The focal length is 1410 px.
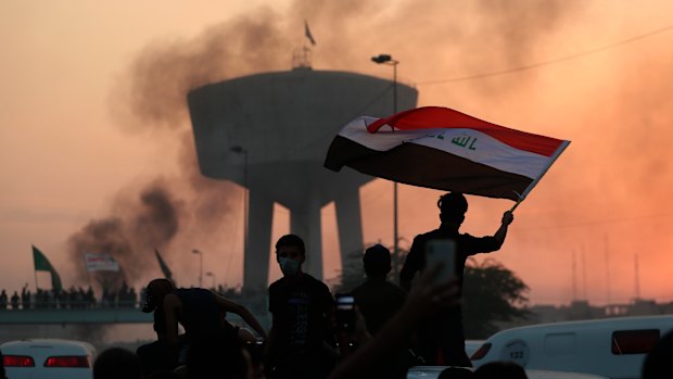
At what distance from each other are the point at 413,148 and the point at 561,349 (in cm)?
789

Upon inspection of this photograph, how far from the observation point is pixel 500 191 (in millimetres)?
10680

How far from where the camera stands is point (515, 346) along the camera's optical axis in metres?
18.5

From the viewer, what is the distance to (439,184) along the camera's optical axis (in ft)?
35.7

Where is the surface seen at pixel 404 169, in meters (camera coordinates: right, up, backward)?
(0.52, 0.15, -10.88)

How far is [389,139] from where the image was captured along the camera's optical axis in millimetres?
10828

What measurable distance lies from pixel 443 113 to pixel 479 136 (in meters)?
0.49

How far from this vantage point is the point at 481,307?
79.9m

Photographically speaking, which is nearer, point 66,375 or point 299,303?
point 299,303

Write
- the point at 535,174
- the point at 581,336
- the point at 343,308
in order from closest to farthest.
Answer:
the point at 343,308, the point at 535,174, the point at 581,336

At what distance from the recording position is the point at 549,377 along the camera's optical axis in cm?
830

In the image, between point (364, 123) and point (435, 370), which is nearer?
point (435, 370)

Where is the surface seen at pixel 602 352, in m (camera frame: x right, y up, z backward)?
(3.31, -2.02, -17.55)

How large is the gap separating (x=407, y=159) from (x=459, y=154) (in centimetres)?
42

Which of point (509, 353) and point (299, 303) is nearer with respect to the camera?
point (299, 303)

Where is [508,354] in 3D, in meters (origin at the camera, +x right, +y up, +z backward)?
(2.24, -2.15, -18.41)

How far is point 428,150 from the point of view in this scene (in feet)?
35.2

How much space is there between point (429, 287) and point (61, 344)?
15.4 meters

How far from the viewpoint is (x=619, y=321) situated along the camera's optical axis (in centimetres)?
1755

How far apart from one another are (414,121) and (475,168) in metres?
0.62

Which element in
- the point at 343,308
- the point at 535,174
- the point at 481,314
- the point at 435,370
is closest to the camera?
the point at 343,308

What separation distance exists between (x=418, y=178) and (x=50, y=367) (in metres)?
9.09

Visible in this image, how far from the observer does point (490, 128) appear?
10.8m
